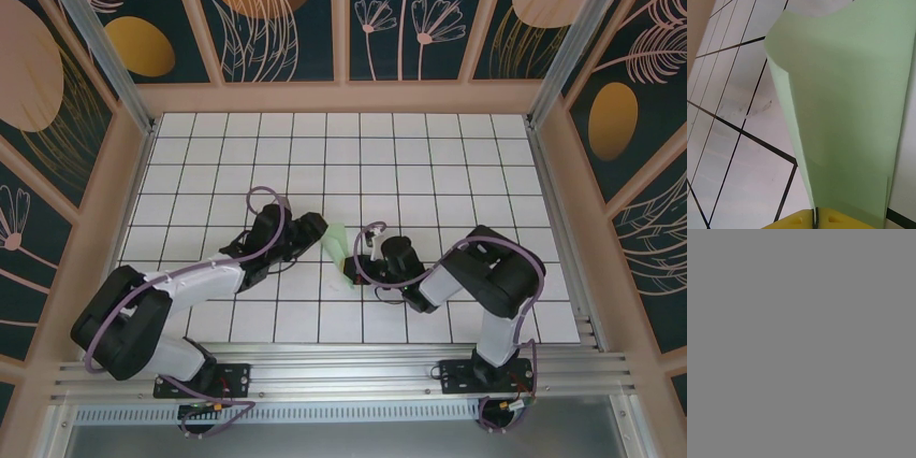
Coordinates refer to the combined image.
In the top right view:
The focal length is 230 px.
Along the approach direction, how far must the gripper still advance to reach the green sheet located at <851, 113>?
The green sheet located at <851, 113>: 3.1 cm.
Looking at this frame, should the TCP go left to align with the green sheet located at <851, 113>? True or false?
false
